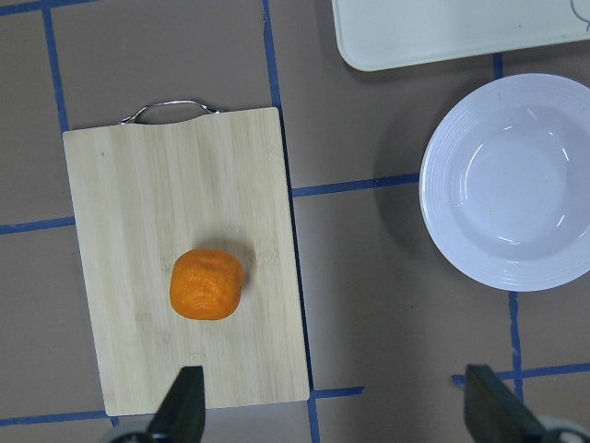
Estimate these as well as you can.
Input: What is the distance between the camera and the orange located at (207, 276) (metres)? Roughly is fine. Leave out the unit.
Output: 0.42
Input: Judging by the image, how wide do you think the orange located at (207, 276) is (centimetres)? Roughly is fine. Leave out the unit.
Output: 7
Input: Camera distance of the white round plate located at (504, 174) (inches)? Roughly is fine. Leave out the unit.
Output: 18
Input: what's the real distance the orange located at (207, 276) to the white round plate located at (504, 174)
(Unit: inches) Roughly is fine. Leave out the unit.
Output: 13
